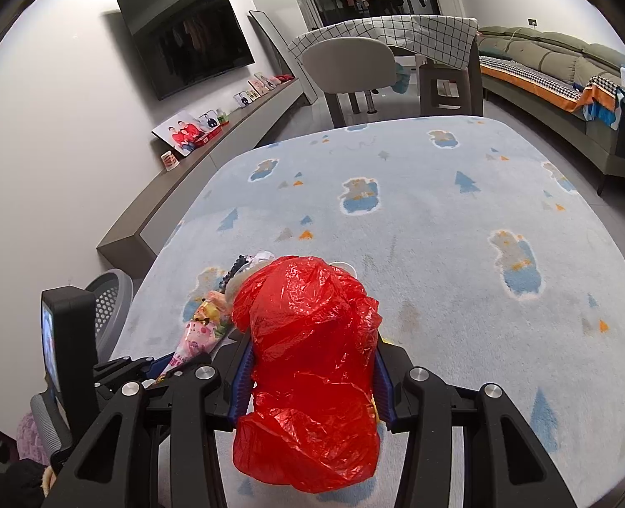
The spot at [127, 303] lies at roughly 12.5 in from the camera.
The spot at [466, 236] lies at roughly 9.3 in from the camera.
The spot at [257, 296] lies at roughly 4.2 in from the camera.
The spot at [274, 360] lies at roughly 3.5 in from the camera.
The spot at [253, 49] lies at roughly 80.8 in from the camera.
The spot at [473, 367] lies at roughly 5.9 in from the camera.
